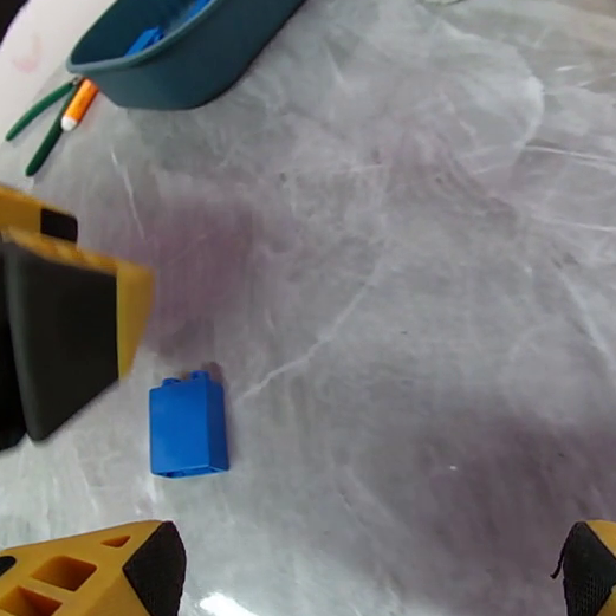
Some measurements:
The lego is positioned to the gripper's left.
